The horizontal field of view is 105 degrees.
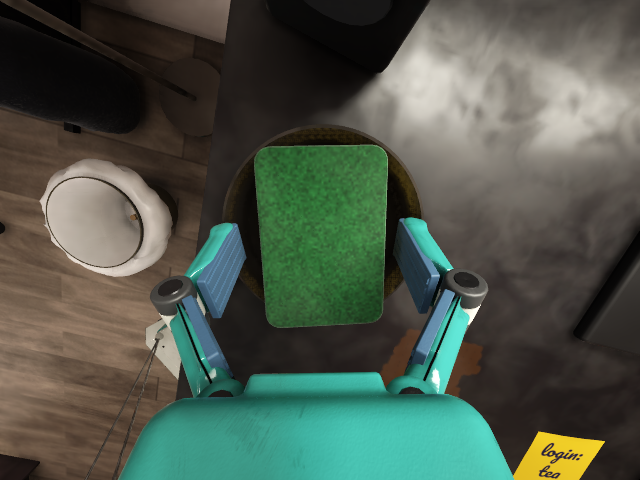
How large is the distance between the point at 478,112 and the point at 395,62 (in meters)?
0.064

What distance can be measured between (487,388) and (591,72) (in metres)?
0.256

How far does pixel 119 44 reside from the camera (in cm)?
81.9

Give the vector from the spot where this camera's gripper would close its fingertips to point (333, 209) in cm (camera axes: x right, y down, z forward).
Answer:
(0.8, -1.7, -1.4)

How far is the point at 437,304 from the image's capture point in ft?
0.280

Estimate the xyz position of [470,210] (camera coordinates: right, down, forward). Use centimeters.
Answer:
(11.2, -2.2, 18.3)

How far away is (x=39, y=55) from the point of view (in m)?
0.538

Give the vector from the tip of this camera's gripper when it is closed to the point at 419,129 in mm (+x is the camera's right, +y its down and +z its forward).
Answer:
(68, -77, 31)

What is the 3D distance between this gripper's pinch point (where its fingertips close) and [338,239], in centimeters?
1.5

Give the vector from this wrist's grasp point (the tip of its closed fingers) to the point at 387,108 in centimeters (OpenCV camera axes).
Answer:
(4.6, -8.9, 2.8)

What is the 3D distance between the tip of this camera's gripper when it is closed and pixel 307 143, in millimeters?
59

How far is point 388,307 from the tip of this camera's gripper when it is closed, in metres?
0.106

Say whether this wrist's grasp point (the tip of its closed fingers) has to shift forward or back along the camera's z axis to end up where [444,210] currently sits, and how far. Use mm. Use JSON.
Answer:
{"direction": "forward", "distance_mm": 47}

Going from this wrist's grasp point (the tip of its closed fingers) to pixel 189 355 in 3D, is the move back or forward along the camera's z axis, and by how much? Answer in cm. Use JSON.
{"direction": "back", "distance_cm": 5.7}

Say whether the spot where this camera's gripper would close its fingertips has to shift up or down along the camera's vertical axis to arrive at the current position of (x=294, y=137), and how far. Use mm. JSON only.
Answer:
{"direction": "up", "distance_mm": 57}

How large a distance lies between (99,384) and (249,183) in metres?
1.675

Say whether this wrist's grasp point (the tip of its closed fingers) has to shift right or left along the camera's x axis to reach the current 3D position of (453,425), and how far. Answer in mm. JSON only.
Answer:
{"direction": "right", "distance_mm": 26}

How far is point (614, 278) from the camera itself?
19.1 cm

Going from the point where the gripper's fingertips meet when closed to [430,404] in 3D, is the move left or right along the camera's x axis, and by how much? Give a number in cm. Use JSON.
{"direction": "right", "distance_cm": 2.3}

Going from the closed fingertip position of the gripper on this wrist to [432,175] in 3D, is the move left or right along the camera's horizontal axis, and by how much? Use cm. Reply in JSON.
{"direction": "right", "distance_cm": 8.1}
